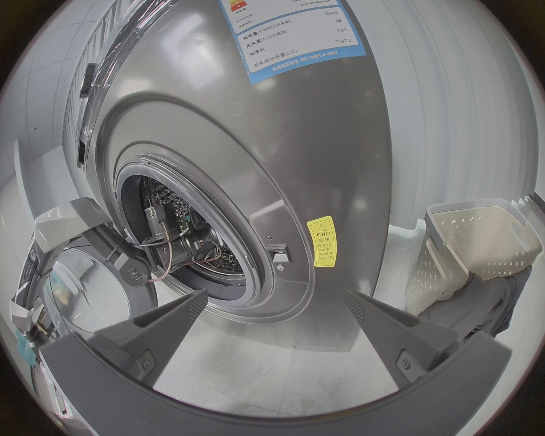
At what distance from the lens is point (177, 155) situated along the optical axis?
0.115 metres

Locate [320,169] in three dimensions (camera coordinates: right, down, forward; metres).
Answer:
(0.029, -0.029, 0.086)

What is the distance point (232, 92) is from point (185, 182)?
0.091m

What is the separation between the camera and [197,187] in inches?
5.10

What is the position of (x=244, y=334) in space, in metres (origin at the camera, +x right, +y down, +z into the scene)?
(-0.096, 0.396, 0.409)

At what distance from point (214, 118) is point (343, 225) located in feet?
0.387

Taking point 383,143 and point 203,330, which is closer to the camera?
point 383,143

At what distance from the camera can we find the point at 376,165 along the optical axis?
2.92 inches

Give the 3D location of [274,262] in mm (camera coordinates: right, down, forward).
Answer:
(2, 49, 155)

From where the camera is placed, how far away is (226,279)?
338mm

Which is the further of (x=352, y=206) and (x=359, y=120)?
(x=352, y=206)

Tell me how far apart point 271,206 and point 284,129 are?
0.187ft

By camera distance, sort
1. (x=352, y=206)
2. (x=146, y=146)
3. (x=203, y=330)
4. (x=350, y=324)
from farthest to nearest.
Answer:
(x=203, y=330), (x=350, y=324), (x=146, y=146), (x=352, y=206)

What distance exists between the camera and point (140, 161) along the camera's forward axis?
0.424 ft

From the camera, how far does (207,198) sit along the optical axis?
13.2 centimetres

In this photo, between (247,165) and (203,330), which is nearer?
(247,165)

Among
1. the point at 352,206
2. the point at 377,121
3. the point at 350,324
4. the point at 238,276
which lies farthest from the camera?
the point at 238,276

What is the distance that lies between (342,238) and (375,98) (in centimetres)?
9.6

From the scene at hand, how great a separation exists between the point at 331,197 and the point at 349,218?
0.021m

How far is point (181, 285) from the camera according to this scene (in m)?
0.315

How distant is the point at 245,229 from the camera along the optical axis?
0.142 metres

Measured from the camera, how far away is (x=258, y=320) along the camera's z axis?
10.88 inches

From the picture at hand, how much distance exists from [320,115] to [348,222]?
0.072 metres
